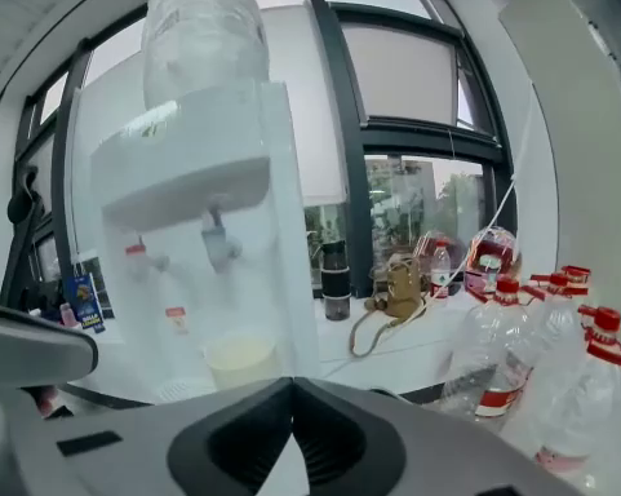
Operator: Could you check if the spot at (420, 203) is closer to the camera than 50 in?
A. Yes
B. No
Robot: A
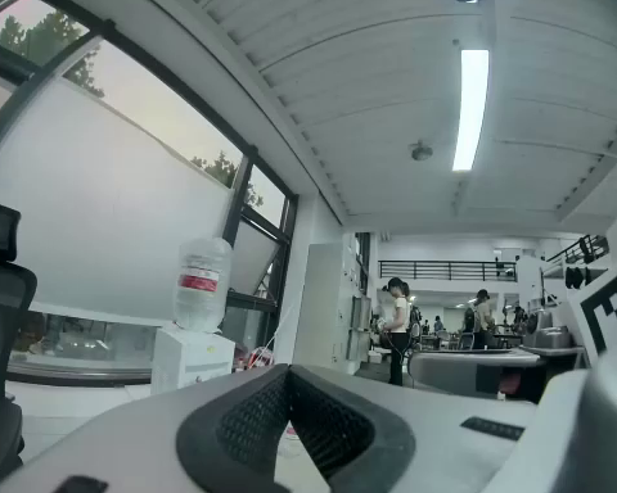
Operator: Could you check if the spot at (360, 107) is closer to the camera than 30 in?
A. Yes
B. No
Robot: B
